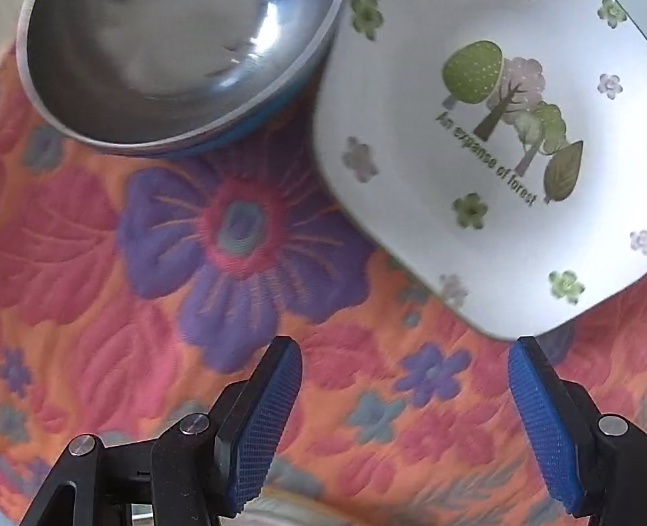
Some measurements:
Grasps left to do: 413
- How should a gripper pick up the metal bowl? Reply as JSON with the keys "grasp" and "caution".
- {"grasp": "pinch the rim with one finger inside and one outside", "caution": "keep it level and grip firmly, as smooth metal can slip"}
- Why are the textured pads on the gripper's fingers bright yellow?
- The pads aren't yellow; they are blue.
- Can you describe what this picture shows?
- A two-fingered gripper is held above a colourful floral cloth on which a shiny metal bowl and a white plate printed with trees are sitting.
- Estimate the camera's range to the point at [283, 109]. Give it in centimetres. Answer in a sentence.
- The z-distance from the camera to the point at [283, 109] is 16.5 cm.
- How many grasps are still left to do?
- 413 grasps
